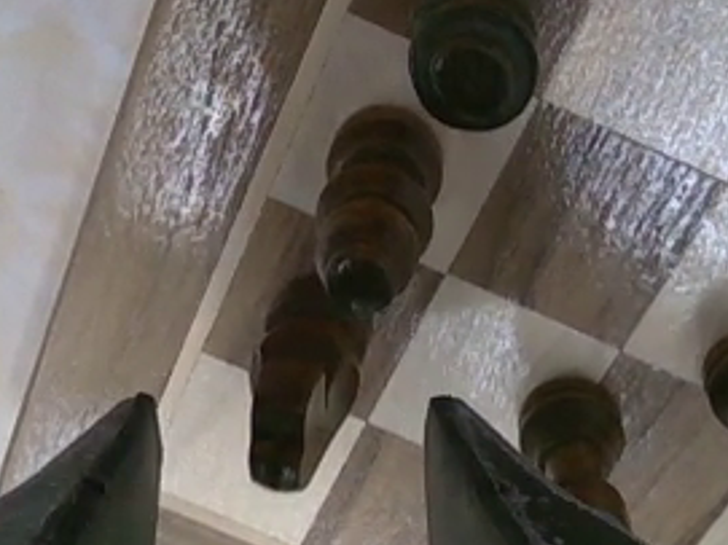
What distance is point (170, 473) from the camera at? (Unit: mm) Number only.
186
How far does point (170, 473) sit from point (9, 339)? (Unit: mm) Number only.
47
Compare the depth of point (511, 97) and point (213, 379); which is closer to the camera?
point (511, 97)
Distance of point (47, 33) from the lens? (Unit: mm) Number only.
179
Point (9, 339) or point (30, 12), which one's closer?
point (30, 12)
